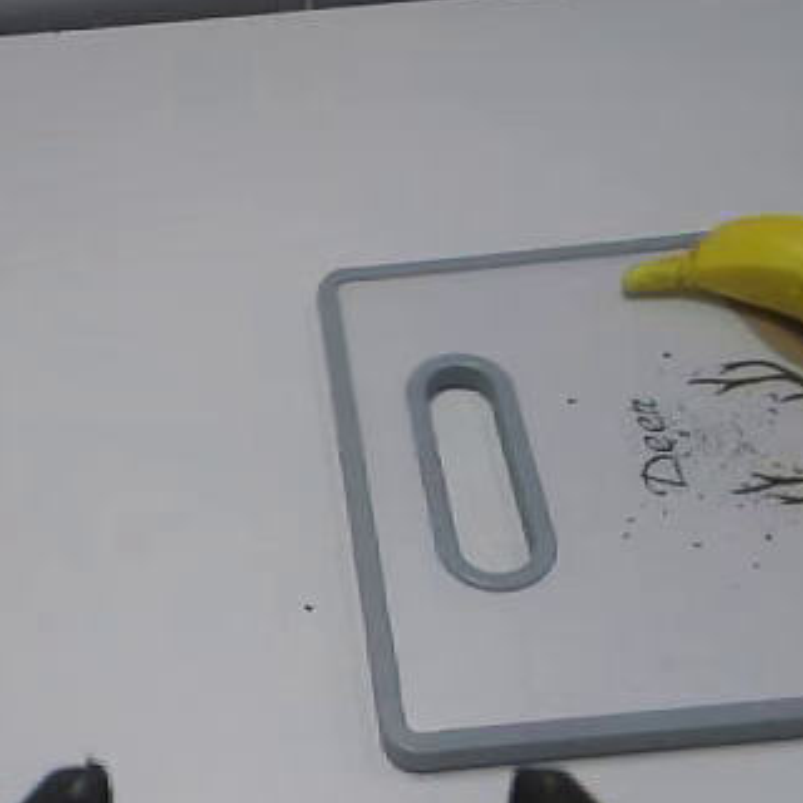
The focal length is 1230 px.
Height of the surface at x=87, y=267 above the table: 0.0 cm
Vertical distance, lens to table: 33.5 cm
